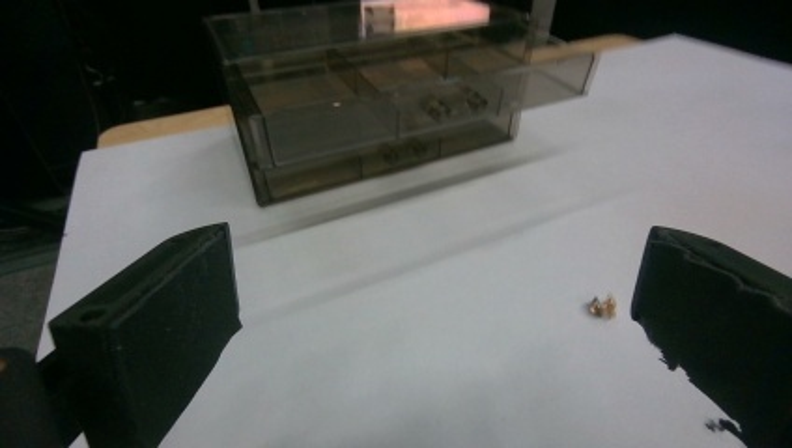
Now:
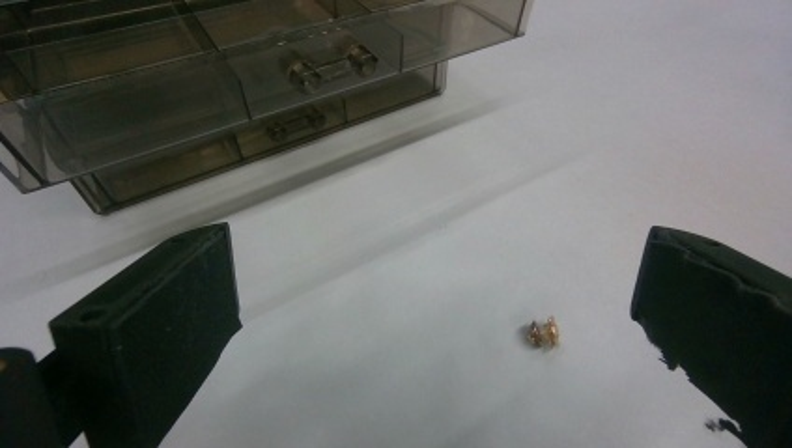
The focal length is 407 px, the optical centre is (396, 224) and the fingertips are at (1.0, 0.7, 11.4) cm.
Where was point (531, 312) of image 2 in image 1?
[593, 292]
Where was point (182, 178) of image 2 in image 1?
[318, 186]
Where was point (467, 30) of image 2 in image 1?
[540, 91]
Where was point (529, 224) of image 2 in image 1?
[590, 235]
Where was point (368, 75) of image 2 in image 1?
[479, 113]
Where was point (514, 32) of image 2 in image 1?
[580, 91]
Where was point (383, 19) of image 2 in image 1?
[488, 77]
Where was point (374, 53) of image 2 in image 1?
[485, 98]
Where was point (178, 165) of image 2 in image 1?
[318, 175]
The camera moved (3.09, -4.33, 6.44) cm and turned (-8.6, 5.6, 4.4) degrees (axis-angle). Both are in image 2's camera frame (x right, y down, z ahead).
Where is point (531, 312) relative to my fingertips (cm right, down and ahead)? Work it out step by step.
Same point in image 1: (593, 292)
Lens distortion: small
Without the rotation = (593, 292) rotated by (8.6, -5.6, -4.4) degrees = (546, 216)
Parallax in y = 216 - 312 = -96 px
Pixels from centre = 216 - 224 = -8 px
Depth = (focal length * move down - pixels from centre * move ahead) / parallax = (407 * (-4.33) - (-8) * 6.44) / (-96) = (-1762.31 - (-51.52)) / (-96) = -1710.79 / (-96) = 17.8 cm
Right of the camera = (x - centre x) * depth / focal length = (531 - 396) * 17.8 / 407 = 5.9 cm
Down from the camera = (y - centre y) * depth / focal length = (312 - 224) * 17.8 / 407 = 3.8 cm
Offset = (right, down, depth) - fingertips = (5.9, 3.8, 17.8) - (1.0, 0.7, 11.4) = (4.9, 3.1, 6.4) cm
Between the fingers? no
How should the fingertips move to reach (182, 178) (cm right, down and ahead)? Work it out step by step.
Same point in image 1: (318, 186)
Lens distortion: small
Without the rotation = (318, 186) rotated by (8.6, -5.6, -4.4) degrees = (268, 129)
Parallax in x = 268 - 182 = 86 px
Pixels from centre = 268 - 396 = -128 px
Depth = (focal length * move right - pixels from centre * move ahead) / parallax = (407 * 3.09 - (-128) * 6.44) / 86 = (1257.63 - (-824.32)) / 86 = 2081.95 / 86 = 24.2 cm
Right of the camera = (x - centre x) * depth / focal length = (182 - 396) * 24.2 / 407 = -12.7 cm
Down from the camera = (y - centre y) * depth / focal length = (178 - 224) * 24.2 / 407 = -2.7 cm
Offset = (right, down, depth) - fingertips = (-12.7, -2.7, 24.2) - (1.0, 0.7, 11.4) = (-13.7, -3.4, 12.8) cm
Between the fingers? no
